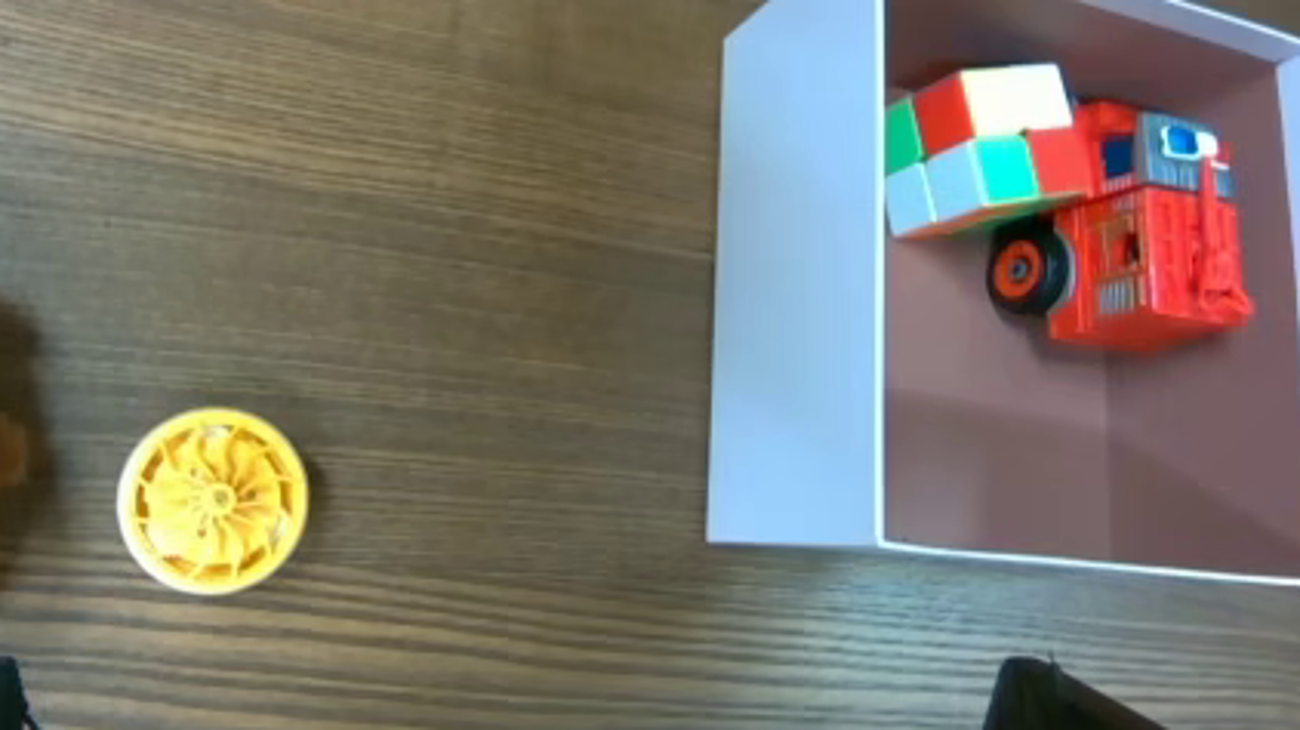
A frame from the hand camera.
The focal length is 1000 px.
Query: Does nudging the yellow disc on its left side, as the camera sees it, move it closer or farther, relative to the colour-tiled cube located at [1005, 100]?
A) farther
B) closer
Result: B) closer
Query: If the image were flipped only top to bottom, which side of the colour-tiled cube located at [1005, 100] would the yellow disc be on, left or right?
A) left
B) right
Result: A) left
